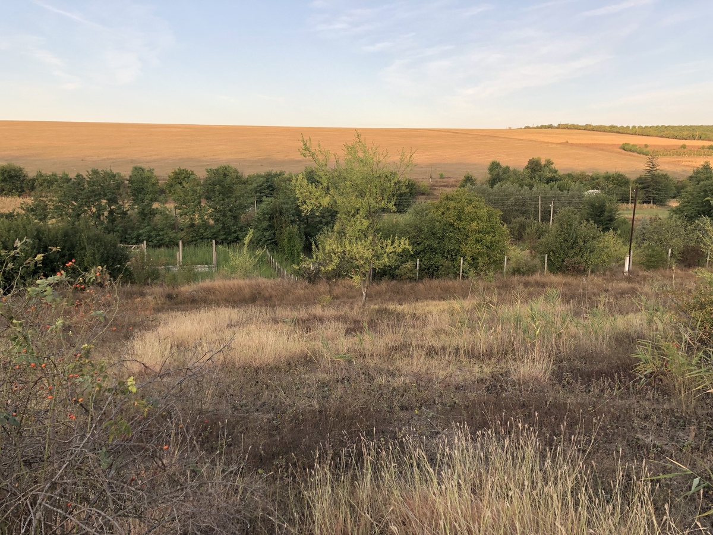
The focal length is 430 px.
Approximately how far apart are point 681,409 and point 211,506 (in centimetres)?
448

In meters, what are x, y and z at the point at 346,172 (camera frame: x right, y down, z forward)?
(-0.29, -2.63, 11.82)

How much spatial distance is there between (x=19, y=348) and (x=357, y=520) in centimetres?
227

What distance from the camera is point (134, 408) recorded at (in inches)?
140

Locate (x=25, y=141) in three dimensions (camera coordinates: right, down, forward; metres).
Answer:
(-42.72, -16.21, 55.34)

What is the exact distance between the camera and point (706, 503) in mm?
2932

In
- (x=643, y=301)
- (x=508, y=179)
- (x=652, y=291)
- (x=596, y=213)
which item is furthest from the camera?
(x=508, y=179)

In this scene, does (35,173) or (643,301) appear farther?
(35,173)

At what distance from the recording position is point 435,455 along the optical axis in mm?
3621

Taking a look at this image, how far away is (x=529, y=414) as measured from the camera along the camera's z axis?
4.23 m

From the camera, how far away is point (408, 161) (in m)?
12.0

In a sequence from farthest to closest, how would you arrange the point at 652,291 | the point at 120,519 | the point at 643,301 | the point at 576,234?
the point at 576,234 → the point at 652,291 → the point at 643,301 → the point at 120,519

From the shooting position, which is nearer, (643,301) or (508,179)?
(643,301)

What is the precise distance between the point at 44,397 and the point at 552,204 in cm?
4477

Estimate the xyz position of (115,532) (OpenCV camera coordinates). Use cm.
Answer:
(-117, 128, 208)

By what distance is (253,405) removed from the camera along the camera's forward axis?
471 centimetres

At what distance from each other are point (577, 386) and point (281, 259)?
24.1 m

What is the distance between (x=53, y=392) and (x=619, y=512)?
3.31m

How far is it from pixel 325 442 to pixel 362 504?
1.07 m

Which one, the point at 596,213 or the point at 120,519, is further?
the point at 596,213

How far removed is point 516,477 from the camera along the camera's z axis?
9.06ft

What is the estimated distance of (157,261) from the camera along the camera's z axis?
835 inches

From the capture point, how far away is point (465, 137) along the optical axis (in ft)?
259
